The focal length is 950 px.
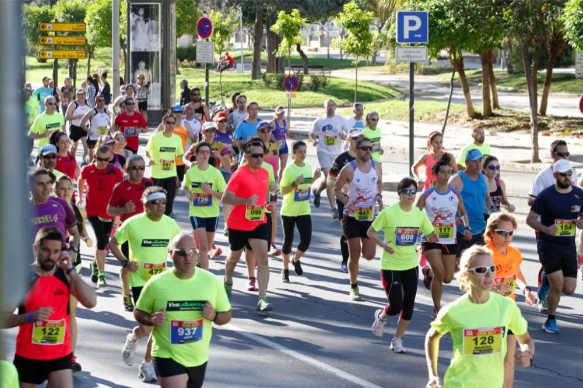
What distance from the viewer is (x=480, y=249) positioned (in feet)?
19.1

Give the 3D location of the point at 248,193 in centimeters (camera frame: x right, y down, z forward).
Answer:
(-46, -1, 1021)

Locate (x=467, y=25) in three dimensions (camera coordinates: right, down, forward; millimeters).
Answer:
(4415, -4226, 23766)

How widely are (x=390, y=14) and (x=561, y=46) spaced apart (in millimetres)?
6011

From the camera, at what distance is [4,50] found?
1772 mm

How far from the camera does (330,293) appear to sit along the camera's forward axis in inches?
435

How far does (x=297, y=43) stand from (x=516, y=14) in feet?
62.5

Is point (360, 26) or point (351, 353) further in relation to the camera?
point (360, 26)

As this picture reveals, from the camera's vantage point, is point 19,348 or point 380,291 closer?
point 19,348

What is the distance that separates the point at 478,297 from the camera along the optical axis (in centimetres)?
566

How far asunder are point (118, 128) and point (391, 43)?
15030mm

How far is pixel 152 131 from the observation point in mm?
30703

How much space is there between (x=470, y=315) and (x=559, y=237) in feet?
13.8

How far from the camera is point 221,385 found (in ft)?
25.1

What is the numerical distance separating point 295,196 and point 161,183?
2914 mm

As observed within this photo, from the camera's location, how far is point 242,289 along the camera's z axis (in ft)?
36.7

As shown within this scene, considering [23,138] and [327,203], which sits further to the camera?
[327,203]

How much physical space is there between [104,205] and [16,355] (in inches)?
194

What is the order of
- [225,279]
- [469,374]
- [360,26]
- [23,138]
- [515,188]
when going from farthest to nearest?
1. [360,26]
2. [515,188]
3. [225,279]
4. [469,374]
5. [23,138]

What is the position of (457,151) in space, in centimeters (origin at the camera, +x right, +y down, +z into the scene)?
(455, -118, 2603)

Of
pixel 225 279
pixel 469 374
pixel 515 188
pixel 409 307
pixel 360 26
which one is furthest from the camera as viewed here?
pixel 360 26

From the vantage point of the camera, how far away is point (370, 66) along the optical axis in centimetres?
7362

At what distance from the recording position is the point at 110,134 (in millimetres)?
18109
